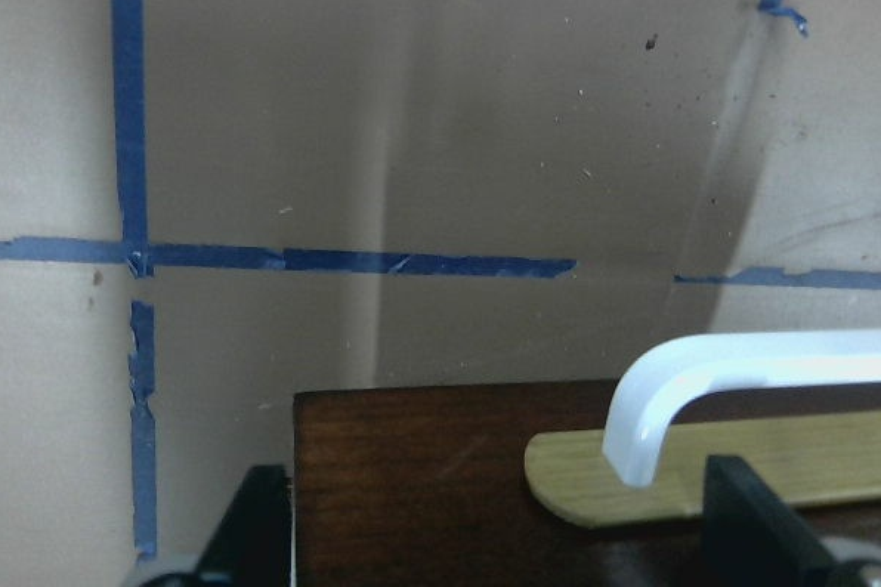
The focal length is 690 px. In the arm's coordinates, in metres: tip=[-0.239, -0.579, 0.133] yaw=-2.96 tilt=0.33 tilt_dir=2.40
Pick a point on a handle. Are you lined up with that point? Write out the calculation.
Handle: at (701, 382)
Going straight down, the gripper lands at: (457, 395)
Error right in the picture ≈ 0.054 m
Error up in the picture ≈ 0.017 m
Picture right, in the arm's axes = (cos(yaw), sin(yaw)) = (cos(-2.96), sin(-2.96)) = (-0.984, -0.181)
Picture up, in the arm's axes = (-sin(yaw), cos(yaw)) = (0.181, -0.984)
Move = error right · picture right + error up · picture up = 0.054 · (-0.984, -0.181) + 0.017 · (0.181, -0.984) = (-0.050, -0.027) m
Goal = tip + move = (-0.239, -0.579) + (-0.050, -0.027) = (-0.289, -0.606) m
Length of the move = √((-0.050)² + (-0.027)²) = 0.057 m
Lined up (within 0.02 m)? 0.057 ≥ 0.02, so no
